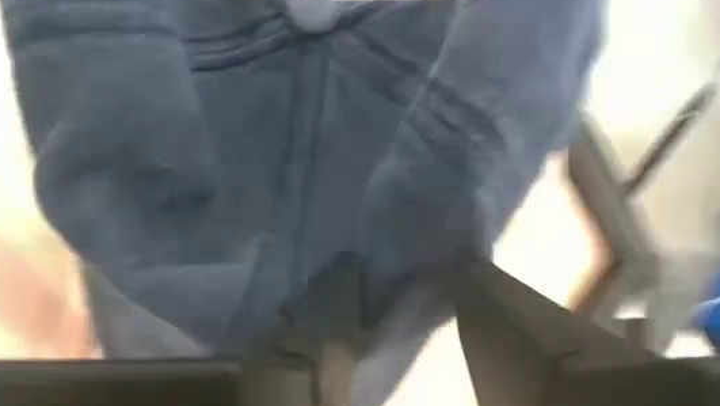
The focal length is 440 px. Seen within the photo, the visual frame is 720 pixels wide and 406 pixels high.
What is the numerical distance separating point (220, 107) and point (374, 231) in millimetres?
61

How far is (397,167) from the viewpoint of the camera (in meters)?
0.101

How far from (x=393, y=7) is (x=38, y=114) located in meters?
0.097

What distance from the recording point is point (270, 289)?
0.397 feet

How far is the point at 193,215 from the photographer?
12.1 centimetres

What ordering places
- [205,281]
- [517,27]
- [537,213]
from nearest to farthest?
[517,27], [205,281], [537,213]

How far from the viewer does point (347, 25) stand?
0.129 m

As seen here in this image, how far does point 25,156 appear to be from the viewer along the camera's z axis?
166 millimetres

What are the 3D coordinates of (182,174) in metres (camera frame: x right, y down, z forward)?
(-0.047, -0.008, 0.118)

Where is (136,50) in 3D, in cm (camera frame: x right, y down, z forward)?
(-5.7, -3.9, 11.2)

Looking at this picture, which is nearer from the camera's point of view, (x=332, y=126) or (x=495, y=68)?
(x=495, y=68)

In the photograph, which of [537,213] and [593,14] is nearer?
[593,14]

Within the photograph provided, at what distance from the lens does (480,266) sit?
9.4 cm

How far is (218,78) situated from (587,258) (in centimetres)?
27.4

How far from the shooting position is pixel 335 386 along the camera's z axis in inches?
2.83

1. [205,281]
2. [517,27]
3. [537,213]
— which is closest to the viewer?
[517,27]

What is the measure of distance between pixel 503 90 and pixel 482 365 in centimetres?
5.8

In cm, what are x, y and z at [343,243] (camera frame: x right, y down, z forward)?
(-0.4, 1.1, 11.8)

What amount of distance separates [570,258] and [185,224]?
25.9 cm

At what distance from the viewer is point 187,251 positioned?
12.0 cm

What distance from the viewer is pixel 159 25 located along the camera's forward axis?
0.115 m

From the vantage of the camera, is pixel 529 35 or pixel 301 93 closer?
pixel 529 35

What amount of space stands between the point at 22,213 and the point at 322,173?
4.82 inches
